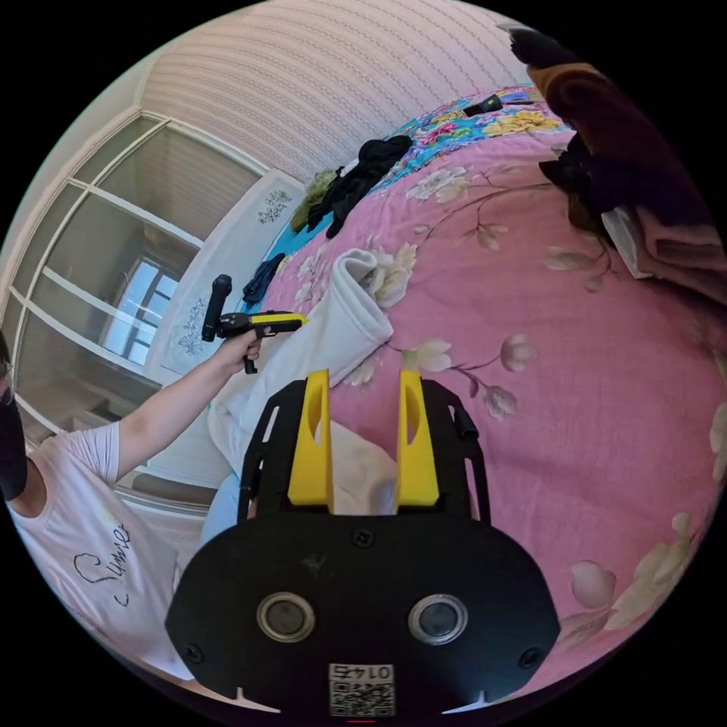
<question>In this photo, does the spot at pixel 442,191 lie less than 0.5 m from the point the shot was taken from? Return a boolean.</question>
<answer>True</answer>
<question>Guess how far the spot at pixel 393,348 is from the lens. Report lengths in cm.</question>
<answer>20.3</answer>
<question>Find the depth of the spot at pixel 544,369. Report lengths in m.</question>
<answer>0.105</answer>
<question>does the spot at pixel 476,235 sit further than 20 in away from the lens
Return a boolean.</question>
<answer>False</answer>
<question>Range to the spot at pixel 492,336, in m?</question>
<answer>0.138</answer>
